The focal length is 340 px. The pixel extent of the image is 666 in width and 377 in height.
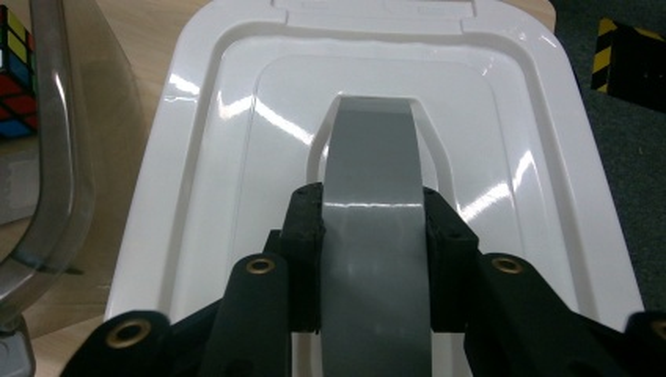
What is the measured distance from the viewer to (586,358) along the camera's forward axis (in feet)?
0.155

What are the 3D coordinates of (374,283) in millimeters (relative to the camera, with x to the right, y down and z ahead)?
(9, 21, 76)

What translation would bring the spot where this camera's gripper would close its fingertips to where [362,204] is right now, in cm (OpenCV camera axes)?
(-0.2, -0.3, -3.1)

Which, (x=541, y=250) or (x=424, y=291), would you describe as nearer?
(x=424, y=291)

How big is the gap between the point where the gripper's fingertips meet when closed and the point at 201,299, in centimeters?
7.6

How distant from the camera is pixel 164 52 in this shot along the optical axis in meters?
0.281

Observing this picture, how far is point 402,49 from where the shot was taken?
19.8cm

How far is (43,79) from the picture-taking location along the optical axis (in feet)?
0.364

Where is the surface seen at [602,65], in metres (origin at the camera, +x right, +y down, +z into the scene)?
(0.899, -0.410, 1.128)

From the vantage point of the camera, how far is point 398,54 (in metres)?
0.197

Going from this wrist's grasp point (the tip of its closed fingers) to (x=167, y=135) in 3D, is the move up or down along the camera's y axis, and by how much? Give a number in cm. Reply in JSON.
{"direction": "up", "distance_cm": 3.2}

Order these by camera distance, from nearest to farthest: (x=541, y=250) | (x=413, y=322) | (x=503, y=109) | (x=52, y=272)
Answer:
(x=413, y=322)
(x=52, y=272)
(x=541, y=250)
(x=503, y=109)

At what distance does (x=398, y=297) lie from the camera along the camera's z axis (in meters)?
0.075

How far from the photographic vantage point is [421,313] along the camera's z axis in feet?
0.243

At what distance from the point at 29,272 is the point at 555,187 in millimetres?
206

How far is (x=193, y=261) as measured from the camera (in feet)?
0.481

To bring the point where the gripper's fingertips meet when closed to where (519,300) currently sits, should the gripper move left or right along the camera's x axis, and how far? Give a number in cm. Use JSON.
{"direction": "right", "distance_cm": 2.4}

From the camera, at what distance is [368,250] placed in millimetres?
78

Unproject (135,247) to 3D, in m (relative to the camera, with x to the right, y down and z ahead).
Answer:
(-0.077, 0.023, 0.133)

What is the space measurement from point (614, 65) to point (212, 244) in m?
1.460

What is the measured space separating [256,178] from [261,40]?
0.283 ft

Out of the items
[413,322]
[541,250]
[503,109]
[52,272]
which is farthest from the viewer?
[503,109]

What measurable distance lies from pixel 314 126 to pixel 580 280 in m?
0.138

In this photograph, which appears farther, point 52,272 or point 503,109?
point 503,109

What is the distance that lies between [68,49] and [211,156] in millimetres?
69

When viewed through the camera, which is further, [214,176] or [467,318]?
[214,176]

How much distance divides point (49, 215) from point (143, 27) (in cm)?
25.5
